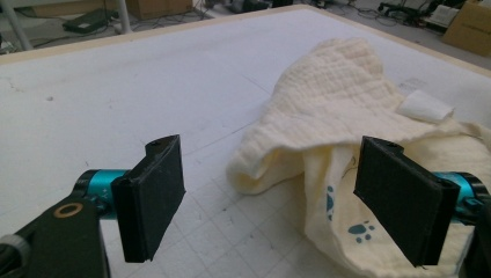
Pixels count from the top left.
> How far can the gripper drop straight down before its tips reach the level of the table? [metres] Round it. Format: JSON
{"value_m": 0.07}
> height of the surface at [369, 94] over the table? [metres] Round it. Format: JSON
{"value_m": 0.06}
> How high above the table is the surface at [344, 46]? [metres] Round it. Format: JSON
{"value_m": 0.07}
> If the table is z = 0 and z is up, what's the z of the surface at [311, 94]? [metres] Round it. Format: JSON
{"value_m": 0.06}
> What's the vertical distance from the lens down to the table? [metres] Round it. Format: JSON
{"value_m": 0.15}
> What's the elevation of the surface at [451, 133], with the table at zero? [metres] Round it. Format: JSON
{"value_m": 0.06}
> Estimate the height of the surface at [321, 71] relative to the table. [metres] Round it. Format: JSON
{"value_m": 0.06}
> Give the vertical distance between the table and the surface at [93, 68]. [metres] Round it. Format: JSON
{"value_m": 0.00}
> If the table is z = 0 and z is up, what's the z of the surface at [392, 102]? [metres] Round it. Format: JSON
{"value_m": 0.05}
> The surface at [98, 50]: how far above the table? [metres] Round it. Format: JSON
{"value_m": 0.00}
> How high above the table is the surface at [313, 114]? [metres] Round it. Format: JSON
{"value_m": 0.06}
